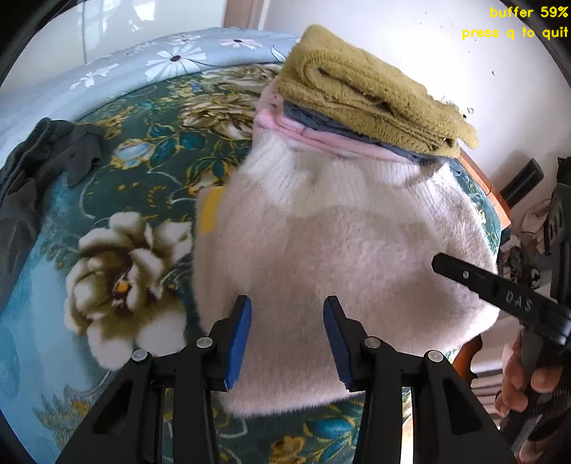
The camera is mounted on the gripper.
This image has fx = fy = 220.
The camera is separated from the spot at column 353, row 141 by 9.4 inches.
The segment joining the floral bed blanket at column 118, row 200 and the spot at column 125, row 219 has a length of 1.4 inches.
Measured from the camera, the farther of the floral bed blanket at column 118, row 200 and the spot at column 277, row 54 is the spot at column 277, row 54.
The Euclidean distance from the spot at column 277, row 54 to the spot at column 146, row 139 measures 18.1 inches.
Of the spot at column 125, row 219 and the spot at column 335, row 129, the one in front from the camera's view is the spot at column 125, row 219.
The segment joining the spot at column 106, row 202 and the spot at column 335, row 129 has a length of 11.4 inches.
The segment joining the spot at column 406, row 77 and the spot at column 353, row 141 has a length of 7.2 inches.
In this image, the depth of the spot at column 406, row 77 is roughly 9.4 inches.
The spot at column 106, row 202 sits 7.9 inches from the camera.
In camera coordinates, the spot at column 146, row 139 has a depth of 10.4 inches.
